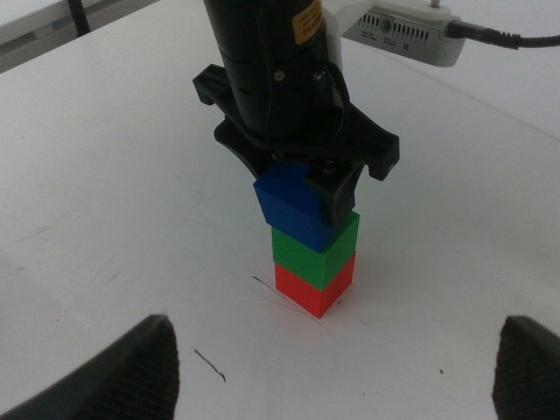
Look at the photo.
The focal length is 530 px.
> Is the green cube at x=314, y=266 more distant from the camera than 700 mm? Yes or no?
No
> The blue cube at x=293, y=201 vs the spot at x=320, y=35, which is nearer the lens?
The spot at x=320, y=35
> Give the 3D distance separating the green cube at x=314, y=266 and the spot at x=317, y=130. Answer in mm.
137 mm
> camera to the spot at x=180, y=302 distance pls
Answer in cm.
46.5 cm
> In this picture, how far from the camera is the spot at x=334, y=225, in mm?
347 mm
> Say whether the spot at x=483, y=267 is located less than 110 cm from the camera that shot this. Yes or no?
Yes
